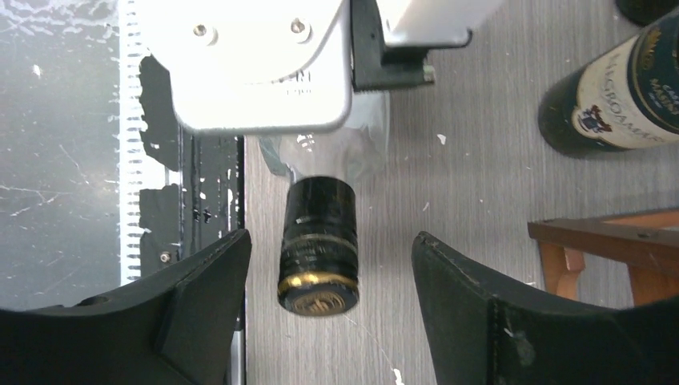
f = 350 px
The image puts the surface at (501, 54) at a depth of 31.7 cm.
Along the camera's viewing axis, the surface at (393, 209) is 32.8 cm out.
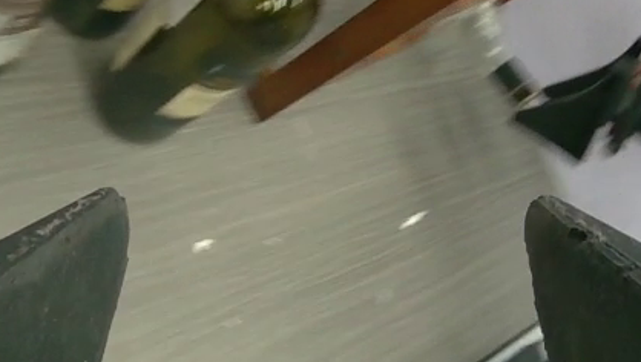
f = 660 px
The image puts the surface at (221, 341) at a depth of 50.5 cm.
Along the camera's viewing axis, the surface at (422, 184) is 68.8 cm out.
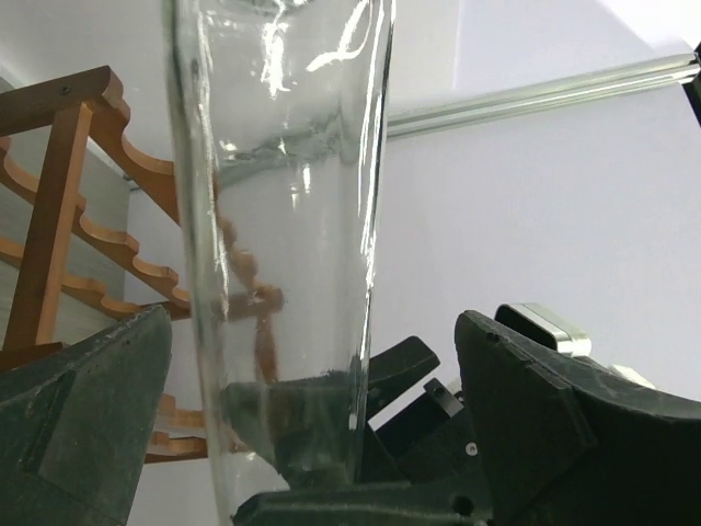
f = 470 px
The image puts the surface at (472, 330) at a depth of 13.6 cm.
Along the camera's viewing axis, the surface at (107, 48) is 58.3 cm out.
